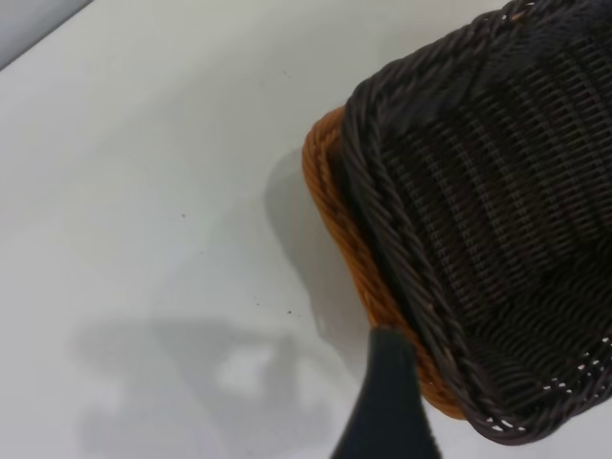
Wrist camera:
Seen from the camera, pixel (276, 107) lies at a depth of 17 inches.
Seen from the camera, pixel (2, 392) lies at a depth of 15 inches.
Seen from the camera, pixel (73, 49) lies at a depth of 17 inches.
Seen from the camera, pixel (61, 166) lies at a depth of 16 inches.
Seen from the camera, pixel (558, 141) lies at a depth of 16 inches.
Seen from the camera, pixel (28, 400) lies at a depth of 15 inches.
